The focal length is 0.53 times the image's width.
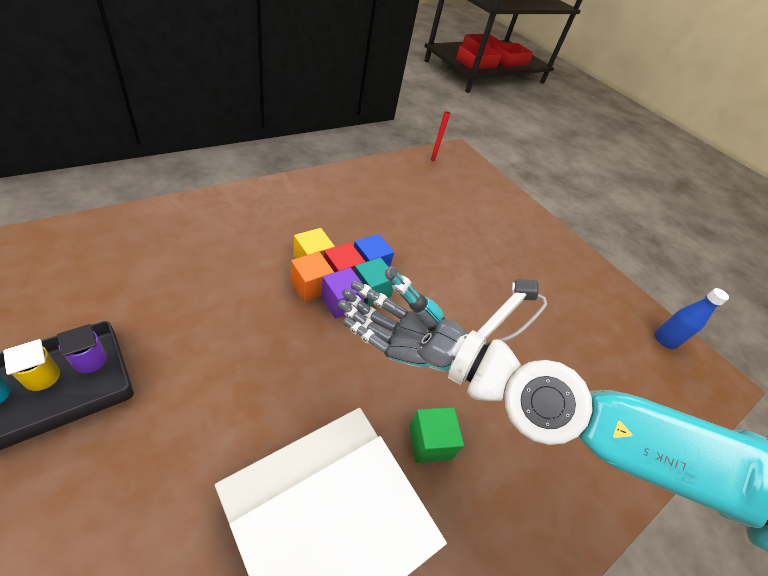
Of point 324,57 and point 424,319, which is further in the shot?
point 324,57

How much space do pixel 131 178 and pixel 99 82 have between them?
1.433ft

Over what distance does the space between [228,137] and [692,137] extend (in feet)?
13.34

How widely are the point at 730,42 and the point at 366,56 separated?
10.557 feet

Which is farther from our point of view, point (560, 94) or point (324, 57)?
point (560, 94)

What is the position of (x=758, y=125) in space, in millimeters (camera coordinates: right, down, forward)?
(3147, -1365, 3516)

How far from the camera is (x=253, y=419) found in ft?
1.86

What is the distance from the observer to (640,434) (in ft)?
0.90

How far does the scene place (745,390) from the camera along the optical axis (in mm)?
767

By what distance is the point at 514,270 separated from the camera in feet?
2.84

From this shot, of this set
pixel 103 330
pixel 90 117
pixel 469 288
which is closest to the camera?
pixel 103 330

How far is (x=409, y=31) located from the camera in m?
2.59

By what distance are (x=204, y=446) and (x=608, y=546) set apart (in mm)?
539

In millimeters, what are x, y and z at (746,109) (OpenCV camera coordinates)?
(3073, -1513, 3547)

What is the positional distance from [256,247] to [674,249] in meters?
2.75

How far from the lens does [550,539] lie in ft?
1.76

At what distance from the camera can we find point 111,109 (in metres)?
2.00

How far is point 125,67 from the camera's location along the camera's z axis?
1916 mm

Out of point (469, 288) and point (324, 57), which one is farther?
point (324, 57)

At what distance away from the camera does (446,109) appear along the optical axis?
130.20 inches

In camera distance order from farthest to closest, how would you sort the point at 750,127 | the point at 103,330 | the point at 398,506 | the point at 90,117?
the point at 750,127, the point at 90,117, the point at 103,330, the point at 398,506

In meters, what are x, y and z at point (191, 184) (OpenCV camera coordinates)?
(-0.999, -0.537, 2.170)

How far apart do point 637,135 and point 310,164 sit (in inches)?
117.16
